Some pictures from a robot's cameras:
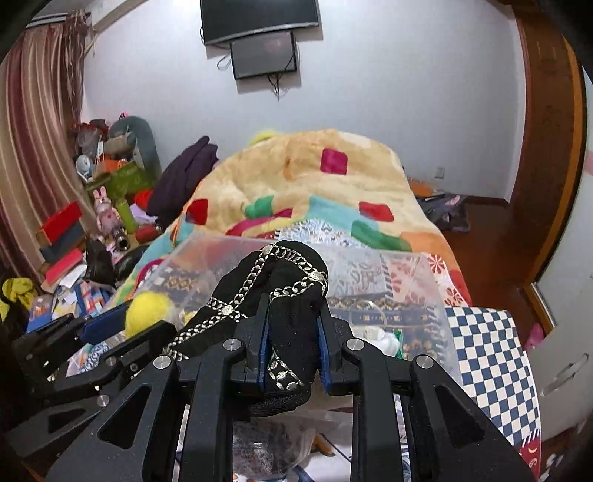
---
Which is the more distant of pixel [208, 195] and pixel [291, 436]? Pixel [208, 195]
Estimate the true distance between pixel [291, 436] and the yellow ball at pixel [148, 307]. About 0.121 meters
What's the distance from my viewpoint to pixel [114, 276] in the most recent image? About 0.597 meters
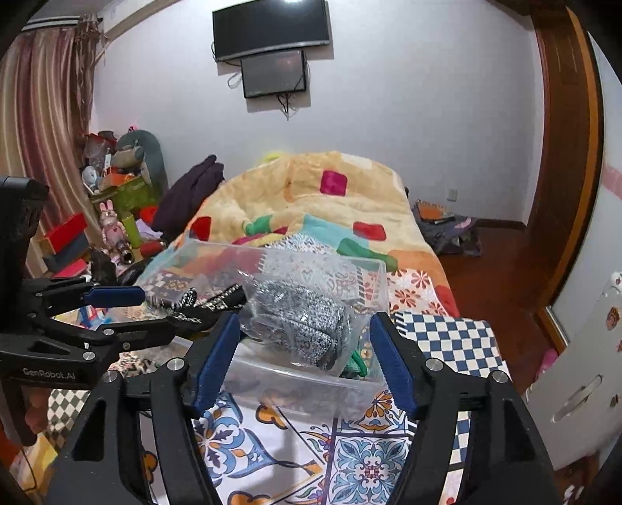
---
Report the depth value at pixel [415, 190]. About 1.571 meters
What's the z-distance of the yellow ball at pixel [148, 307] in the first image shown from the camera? About 0.121 meters
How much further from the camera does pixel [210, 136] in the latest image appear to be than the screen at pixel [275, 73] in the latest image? About 0.306 meters
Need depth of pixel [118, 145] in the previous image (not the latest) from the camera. About 1.240 meters
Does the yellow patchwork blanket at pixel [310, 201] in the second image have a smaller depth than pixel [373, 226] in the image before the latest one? No
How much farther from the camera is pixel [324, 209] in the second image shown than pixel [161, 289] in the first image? 0.464 meters
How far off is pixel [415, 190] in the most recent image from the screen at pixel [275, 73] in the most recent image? About 1.219 meters
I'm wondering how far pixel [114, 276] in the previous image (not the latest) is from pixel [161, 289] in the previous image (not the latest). About 0.619 meters
